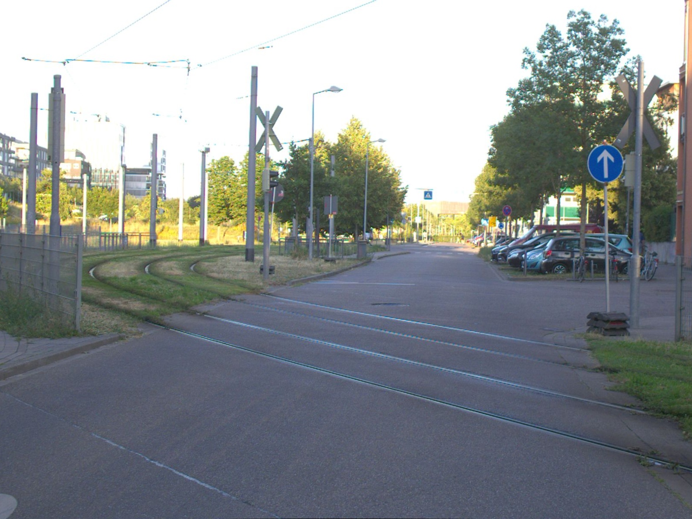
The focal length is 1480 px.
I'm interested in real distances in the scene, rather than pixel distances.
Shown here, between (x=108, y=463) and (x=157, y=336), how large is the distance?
1043cm

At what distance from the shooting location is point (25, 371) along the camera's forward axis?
14.9 meters

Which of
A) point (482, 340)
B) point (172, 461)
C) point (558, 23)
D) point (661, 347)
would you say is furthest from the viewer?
point (558, 23)

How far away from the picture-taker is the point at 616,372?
16369 mm

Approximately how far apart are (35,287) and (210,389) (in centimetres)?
1023

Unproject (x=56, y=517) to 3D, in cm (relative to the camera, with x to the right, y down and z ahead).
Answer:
(-153, 136, 783)

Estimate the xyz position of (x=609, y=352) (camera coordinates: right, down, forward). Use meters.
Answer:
(3.32, 1.16, 18.75)

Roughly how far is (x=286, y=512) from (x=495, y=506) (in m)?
1.18

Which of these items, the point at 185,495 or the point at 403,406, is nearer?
the point at 185,495

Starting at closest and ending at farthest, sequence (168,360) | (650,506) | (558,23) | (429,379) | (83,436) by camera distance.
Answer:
(650,506) → (83,436) → (429,379) → (168,360) → (558,23)

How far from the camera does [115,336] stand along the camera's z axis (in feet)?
61.7

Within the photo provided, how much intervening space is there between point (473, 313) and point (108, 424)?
651 inches

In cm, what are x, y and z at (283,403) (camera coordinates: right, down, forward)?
(-54, 124, 1282)

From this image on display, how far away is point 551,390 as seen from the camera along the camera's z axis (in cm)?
1467

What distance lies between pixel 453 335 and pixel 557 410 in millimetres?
8930

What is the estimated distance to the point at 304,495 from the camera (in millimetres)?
8704

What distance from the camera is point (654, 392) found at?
46.1 ft

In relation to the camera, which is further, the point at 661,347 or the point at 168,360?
the point at 661,347

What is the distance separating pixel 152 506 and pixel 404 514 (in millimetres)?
1412

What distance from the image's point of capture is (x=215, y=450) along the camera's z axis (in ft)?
33.5

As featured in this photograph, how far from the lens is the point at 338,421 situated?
11.8 meters

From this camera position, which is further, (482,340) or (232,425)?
(482,340)

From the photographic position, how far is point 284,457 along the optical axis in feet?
32.7
